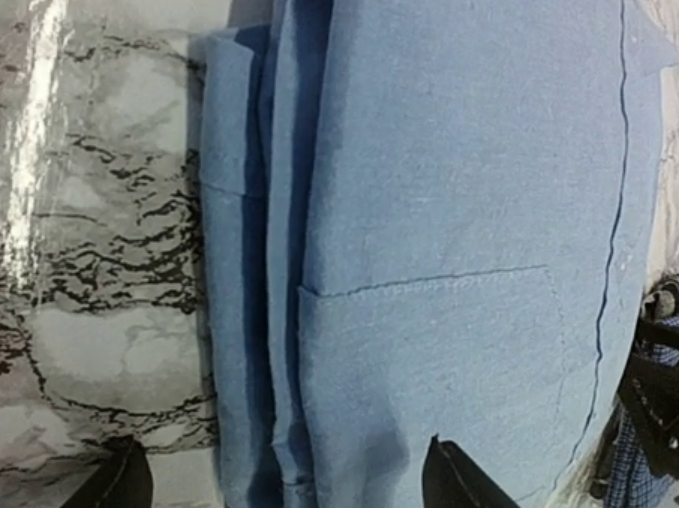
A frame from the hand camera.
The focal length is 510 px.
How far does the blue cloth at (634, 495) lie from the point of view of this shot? around 0.309 m
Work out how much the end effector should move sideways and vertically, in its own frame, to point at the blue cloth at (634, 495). right by 0.298 m, down by 0.262 m
